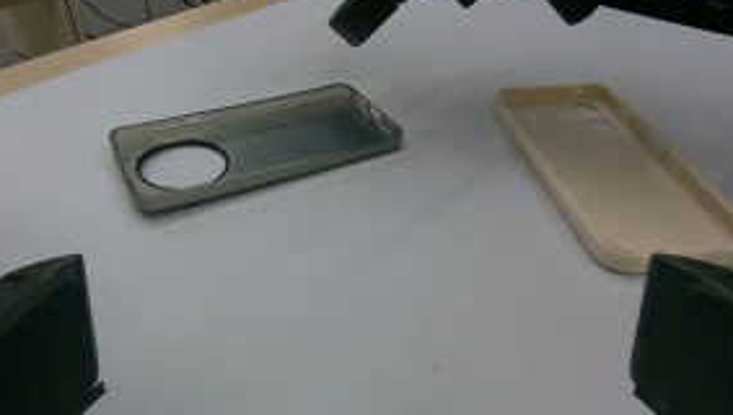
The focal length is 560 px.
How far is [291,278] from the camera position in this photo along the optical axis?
0.264 metres

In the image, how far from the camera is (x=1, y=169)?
31.7 cm

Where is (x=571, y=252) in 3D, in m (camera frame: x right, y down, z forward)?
(0.102, 0.023, 0.292)

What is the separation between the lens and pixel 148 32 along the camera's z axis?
20.83 inches

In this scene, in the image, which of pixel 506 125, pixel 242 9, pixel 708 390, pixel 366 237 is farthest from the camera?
pixel 242 9

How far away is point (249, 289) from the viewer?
25.7 centimetres

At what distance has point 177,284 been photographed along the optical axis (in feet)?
0.839

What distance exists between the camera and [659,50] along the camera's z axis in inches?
18.87

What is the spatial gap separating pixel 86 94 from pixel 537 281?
32.8 centimetres

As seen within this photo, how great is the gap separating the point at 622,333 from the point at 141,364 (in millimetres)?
206

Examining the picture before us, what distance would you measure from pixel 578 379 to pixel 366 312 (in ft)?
0.298

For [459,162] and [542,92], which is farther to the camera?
[542,92]

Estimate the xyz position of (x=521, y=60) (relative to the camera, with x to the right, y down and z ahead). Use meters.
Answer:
(0.122, -0.116, 0.464)

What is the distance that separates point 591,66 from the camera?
0.457 meters

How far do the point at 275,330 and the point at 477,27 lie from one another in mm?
372

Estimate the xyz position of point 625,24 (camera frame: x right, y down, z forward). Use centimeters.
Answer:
(22.5, -15.9, 51.9)

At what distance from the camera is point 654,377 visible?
8.9 cm

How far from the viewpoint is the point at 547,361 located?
0.779 ft

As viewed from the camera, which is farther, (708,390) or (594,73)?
(594,73)

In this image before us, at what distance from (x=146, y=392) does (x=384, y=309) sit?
106 millimetres

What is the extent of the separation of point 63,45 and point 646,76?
66.09 inches

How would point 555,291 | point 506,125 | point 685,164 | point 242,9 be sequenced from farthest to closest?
point 242,9 > point 506,125 > point 685,164 > point 555,291

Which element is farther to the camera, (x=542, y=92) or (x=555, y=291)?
(x=542, y=92)
